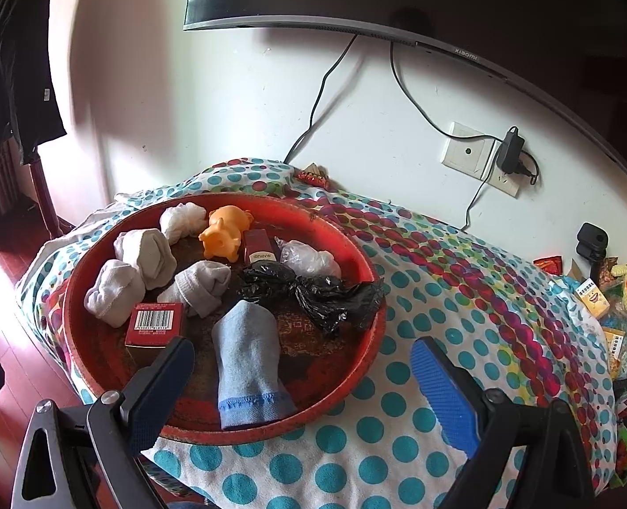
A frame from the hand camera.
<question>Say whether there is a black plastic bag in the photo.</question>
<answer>Yes, there is a black plastic bag in the photo.</answer>
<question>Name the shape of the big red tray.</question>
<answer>Round</answer>
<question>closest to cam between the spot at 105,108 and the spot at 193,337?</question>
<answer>The spot at 193,337</answer>
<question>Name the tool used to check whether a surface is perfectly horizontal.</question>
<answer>A spirit level</answer>
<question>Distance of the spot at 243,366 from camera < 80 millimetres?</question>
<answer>No</answer>
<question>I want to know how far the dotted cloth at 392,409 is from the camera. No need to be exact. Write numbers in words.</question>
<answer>Two hundred six millimetres</answer>
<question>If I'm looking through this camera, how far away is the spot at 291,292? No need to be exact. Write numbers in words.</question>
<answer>Two hundred fifty-six millimetres</answer>
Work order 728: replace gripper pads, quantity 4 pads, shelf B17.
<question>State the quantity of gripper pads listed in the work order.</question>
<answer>The work order lists 4 pads.</answer>
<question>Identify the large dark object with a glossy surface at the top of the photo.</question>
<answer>A television</answer>
